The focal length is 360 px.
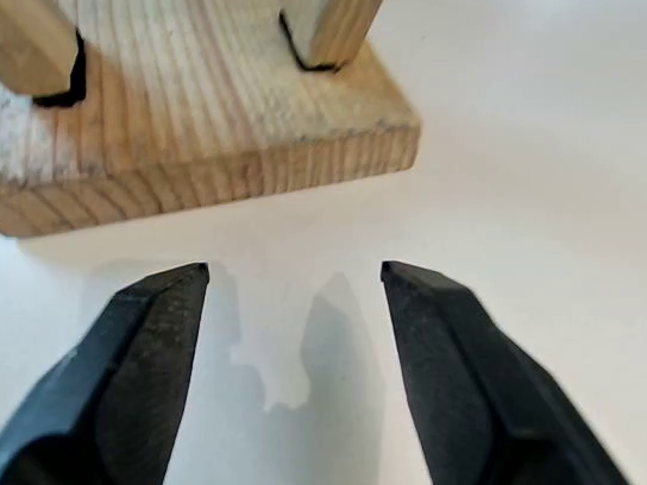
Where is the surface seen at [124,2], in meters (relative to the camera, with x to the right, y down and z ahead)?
(-0.088, -0.106, 0.159)

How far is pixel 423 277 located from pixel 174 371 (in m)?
0.060

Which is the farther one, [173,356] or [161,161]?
[161,161]

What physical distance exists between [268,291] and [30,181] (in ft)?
0.265

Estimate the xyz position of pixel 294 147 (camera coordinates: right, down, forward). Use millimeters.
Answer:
(-11, -34, 130)

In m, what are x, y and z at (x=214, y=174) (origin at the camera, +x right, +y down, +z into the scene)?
(-0.039, -0.024, 0.127)

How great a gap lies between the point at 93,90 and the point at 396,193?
120mm

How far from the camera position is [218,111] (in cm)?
13.1

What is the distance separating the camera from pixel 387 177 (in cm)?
15.3

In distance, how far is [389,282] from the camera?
0.094 m

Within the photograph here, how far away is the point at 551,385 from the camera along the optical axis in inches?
2.32

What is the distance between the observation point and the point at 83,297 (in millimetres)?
114

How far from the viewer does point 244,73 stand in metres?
0.143

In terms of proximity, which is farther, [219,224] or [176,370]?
[219,224]

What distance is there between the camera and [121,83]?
0.132m

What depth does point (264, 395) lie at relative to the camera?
10.7cm

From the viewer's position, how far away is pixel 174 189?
0.415 feet

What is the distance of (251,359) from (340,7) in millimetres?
123

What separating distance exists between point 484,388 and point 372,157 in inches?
4.13
